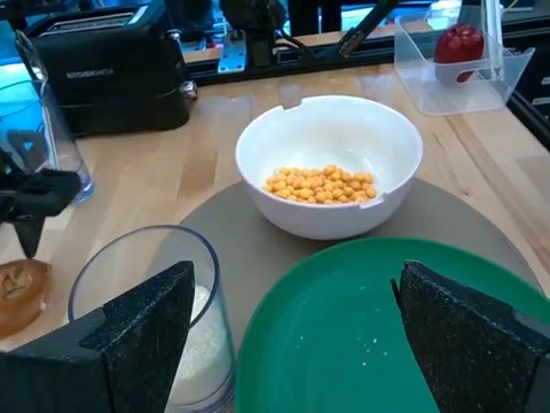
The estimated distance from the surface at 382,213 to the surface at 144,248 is 0.209 metres.
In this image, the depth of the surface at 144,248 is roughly 0.237 metres.
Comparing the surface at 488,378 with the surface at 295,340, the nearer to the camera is the surface at 488,378.
